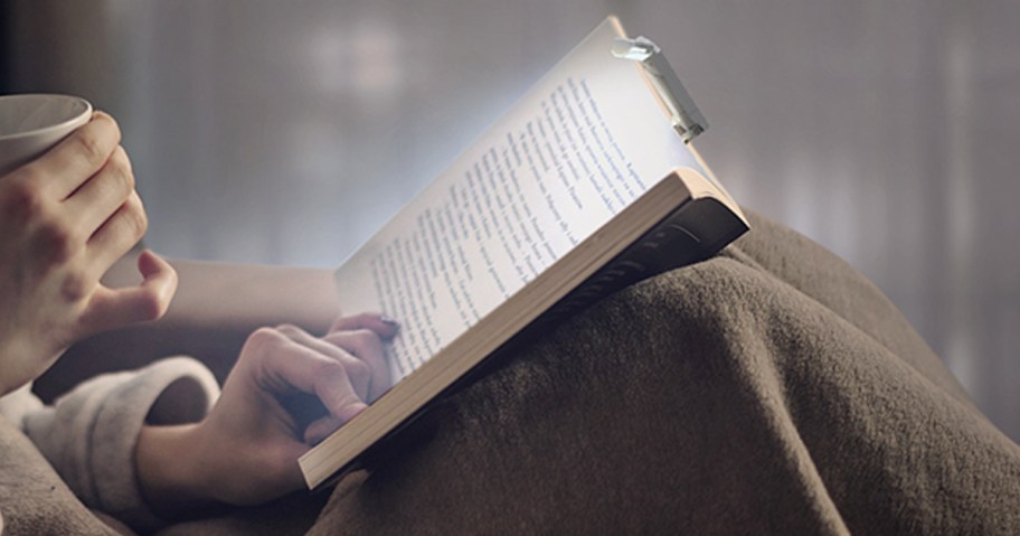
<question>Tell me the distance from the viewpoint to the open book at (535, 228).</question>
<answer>Around 0.646m.</answer>
